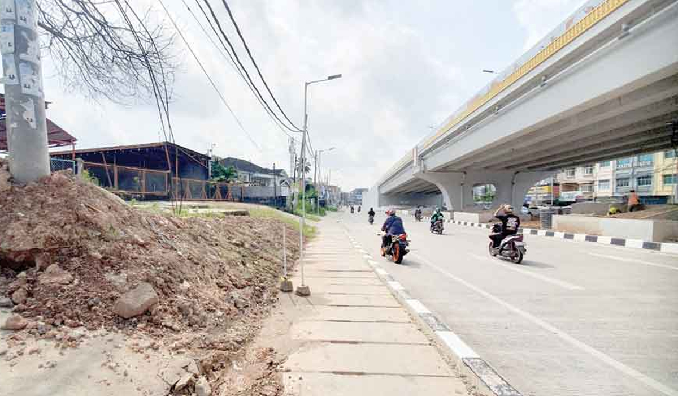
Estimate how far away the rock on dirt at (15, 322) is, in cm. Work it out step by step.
Edge pixels: (2, 323), (28, 323)
Actual size ≈ 18.2 cm
Size in the image = 28 - 2 = 26 px
Focal length ≈ 310 px
Depth = focal length * actual size / size in the image = 310 * 18.2 / 26 = 217.0 cm
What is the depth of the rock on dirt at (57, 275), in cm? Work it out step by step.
Edge pixels: (38, 277), (73, 277)
Actual size ≈ 30.0 cm
Size in the image = 73 - 38 = 35 px
Depth = focal length * actual size / size in the image = 310 * 30.0 / 35 = 265.7 cm
